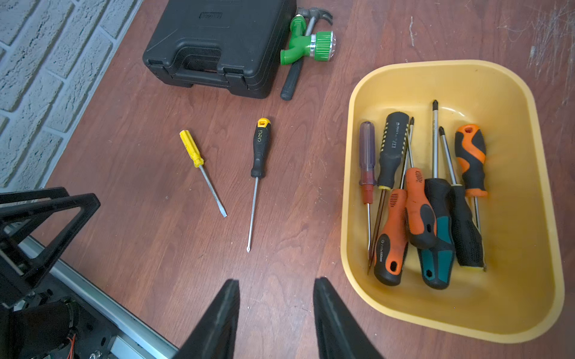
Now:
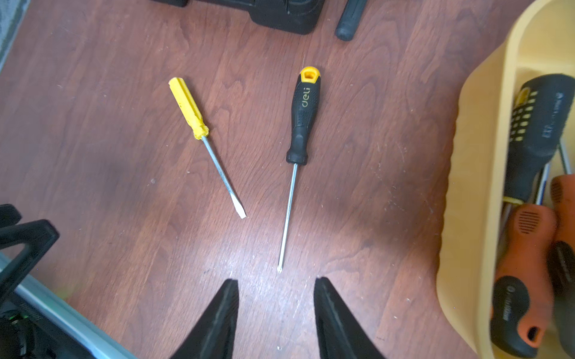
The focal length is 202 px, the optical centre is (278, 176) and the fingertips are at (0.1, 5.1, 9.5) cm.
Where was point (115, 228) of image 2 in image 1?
[140, 232]
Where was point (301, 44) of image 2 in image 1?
[261, 104]
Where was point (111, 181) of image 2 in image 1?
[139, 200]
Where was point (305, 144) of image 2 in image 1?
[263, 164]
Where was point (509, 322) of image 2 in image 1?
[382, 262]
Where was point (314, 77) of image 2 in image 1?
[265, 124]
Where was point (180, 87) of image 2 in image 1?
[186, 135]
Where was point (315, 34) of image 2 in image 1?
[269, 98]
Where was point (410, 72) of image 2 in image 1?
[326, 116]
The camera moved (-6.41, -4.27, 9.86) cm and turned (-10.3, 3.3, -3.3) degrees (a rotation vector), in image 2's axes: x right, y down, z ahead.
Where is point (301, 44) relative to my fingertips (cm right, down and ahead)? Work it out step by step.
Same point in image 1: (261, 104)
Lens distortion: small
Without the rotation = (261, 104) rotated by (10.3, -3.3, 3.3) degrees = (253, 58)
Parallax in x = 253 − 301 = -48 px
Pixels from centre = 253 − 278 = -25 px
Depth = (focal length × move right − pixels from centre × move ahead) ÷ parallax = (202 × (-6.41) − (-25) × 9.86) ÷ (-48) = (-1294.82 − (-246.5)) ÷ (-48) = -1048.32 ÷ (-48) = 21.8 cm
Right of the camera ≈ 2.6 cm
Down from the camera ≈ -13.4 cm
Offset = (right, down, depth) − fingertips = (2.6, -13.4, 21.8) − (0.1, 5.1, 9.5) = (2.5, -18.5, 12.3) cm
Would the fingertips close on that exact spot? no
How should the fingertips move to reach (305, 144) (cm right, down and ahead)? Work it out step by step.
Same point in image 1: (263, 164)
Lens distortion: small
Without the rotation = (263, 164) rotated by (10.3, -3.3, 3.3) degrees = (252, 125)
Parallax in x = 252 − 305 = -53 px
Pixels from centre = 252 − 278 = -26 px
Depth = (focal length × move right − pixels from centre × move ahead) ÷ parallax = (202 × (-6.41) − (-26) × 9.86) ÷ (-53) = (-1294.82 − (-256.36)) ÷ (-53) = -1038.46 ÷ (-53) = 19.6 cm
Right of the camera ≈ 2.6 cm
Down from the camera ≈ -2.9 cm
Offset = (right, down, depth) − fingertips = (2.6, -2.9, 19.6) − (0.1, 5.1, 9.5) = (2.5, -8.0, 10.1) cm
Would the fingertips close on that exact spot? no
